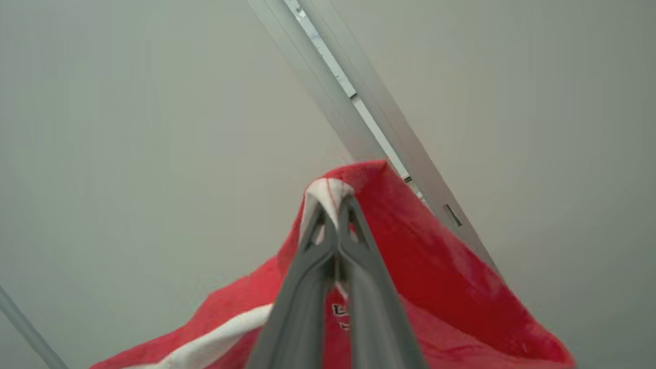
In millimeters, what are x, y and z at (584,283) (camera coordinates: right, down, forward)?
(304, 117, 349)

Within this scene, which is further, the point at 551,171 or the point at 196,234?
the point at 196,234

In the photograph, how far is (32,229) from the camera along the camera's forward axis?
513mm

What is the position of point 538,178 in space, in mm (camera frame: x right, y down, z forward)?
(238, -7, 337)

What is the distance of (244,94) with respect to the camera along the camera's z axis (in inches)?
15.56

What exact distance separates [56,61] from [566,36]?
0.662m

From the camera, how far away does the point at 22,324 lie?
57.6 cm

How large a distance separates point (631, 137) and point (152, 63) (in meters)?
0.576

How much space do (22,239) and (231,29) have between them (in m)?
0.543

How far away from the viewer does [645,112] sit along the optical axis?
0.290m

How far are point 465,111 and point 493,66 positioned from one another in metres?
0.055

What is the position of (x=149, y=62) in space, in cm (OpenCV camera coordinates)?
(-24.4, -16.8, 40.6)

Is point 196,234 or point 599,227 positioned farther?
point 196,234

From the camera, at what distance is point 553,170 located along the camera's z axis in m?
0.331

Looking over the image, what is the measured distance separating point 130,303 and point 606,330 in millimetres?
706

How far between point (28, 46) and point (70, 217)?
272 millimetres

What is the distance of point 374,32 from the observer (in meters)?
0.353

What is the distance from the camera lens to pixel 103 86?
425 mm

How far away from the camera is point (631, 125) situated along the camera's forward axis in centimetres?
29.7

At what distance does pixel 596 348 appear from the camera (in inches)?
14.25
